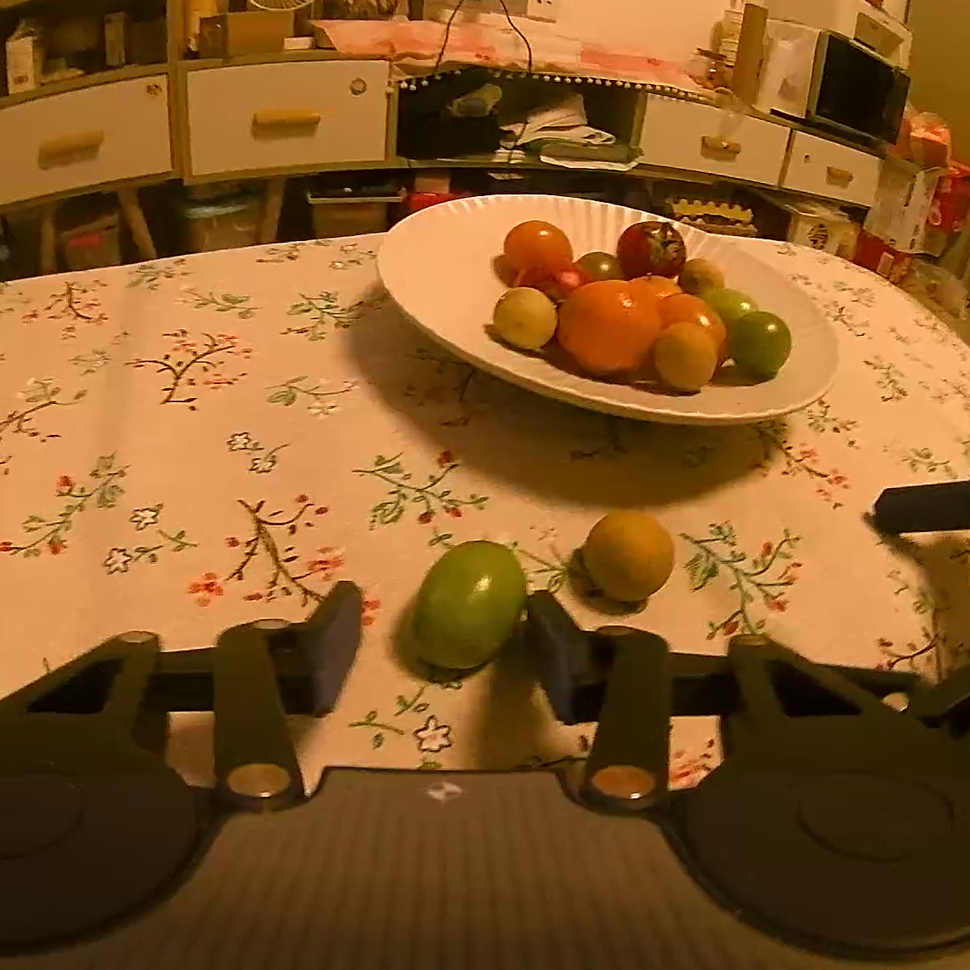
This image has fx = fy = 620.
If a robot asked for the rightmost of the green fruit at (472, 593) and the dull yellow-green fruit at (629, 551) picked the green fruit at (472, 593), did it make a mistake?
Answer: yes
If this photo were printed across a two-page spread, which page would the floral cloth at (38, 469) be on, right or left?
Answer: left
